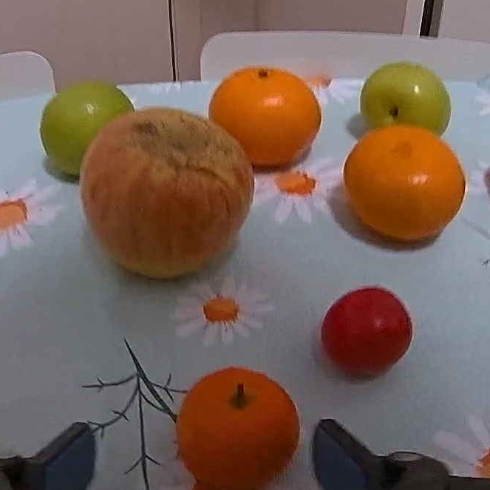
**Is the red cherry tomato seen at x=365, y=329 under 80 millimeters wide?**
Yes.

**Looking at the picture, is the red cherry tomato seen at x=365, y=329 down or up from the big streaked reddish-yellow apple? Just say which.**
down

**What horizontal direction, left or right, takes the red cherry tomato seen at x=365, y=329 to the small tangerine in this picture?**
left

